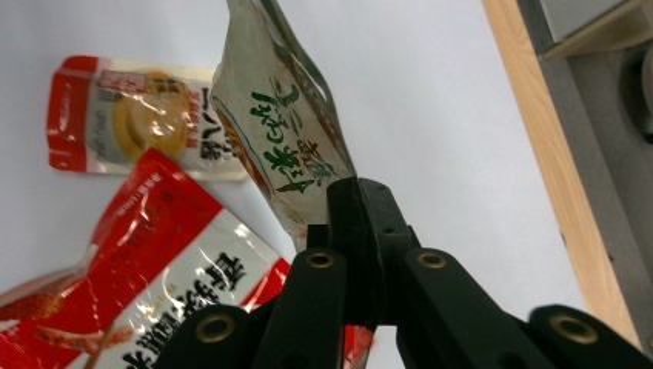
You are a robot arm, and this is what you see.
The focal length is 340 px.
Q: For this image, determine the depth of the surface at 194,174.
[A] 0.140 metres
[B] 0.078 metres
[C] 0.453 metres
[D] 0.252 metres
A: [D] 0.252 metres
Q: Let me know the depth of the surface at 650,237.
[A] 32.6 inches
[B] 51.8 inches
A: [B] 51.8 inches
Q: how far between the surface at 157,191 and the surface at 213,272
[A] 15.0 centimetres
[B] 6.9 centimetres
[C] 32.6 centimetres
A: [B] 6.9 centimetres
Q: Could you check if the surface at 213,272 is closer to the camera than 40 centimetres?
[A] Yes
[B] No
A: [A] Yes
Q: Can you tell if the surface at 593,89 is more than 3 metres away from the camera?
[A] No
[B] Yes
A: [A] No
